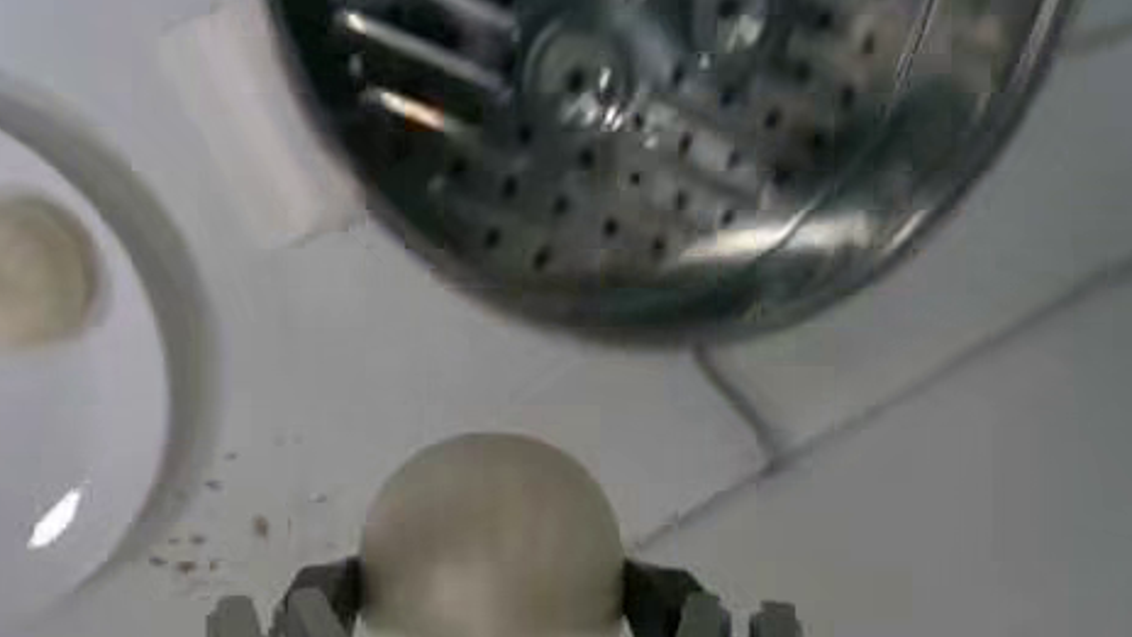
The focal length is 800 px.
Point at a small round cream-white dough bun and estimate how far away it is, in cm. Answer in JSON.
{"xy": [13, 247], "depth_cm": 41.9}
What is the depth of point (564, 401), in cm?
53.4
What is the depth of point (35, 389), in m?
0.473
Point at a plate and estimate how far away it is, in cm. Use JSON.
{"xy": [18, 438], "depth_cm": 48.0}
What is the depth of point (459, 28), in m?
0.319
